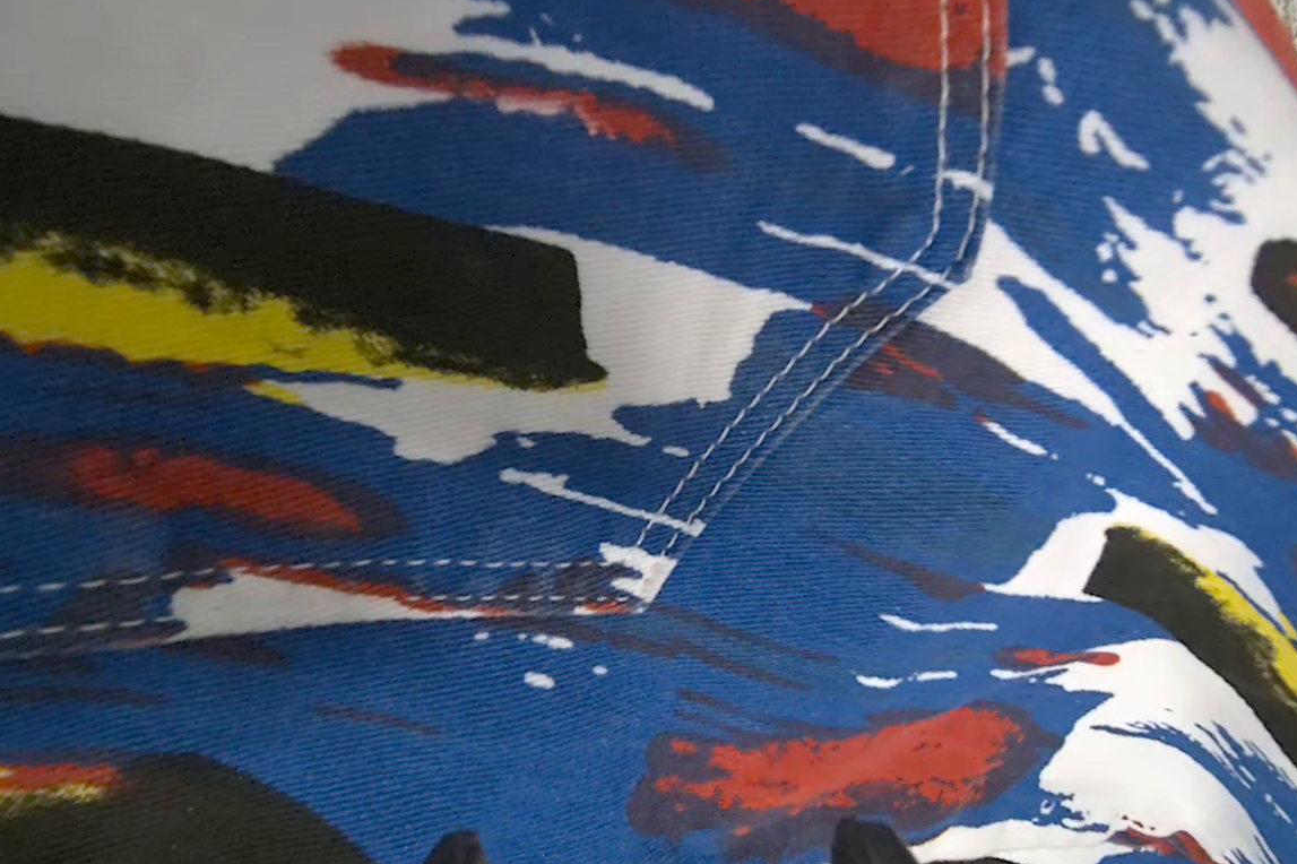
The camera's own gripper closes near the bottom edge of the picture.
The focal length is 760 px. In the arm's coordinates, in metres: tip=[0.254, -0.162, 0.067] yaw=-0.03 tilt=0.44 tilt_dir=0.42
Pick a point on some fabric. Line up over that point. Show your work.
Fabric: at (533, 296)
Spot straight below the gripper: (556, 670)
Error right in the image ≈ -0.003 m
Error up in the image ≈ 0.061 m
Image right, in the arm's axes = (cos(yaw), sin(yaw)) = (cos(-0.03), sin(-0.03)) = (1.000, -0.030)
Image up, in the arm's axes = (-sin(yaw), cos(yaw)) = (0.030, 1.000)
Move = error right × image right + error up × image up = -0.003 × (1.000, -0.030) + 0.061 × (0.030, 1.000) = (-0.001, 0.061) m
Goal = tip + move = (0.254, -0.162) + (-0.001, 0.061) = (0.253, -0.101) m
Distance to move = √((-0.001)² + 0.061²) = 0.061 m
Lined up already (within 0.02 m)? 0.061 ≥ 0.02, so no
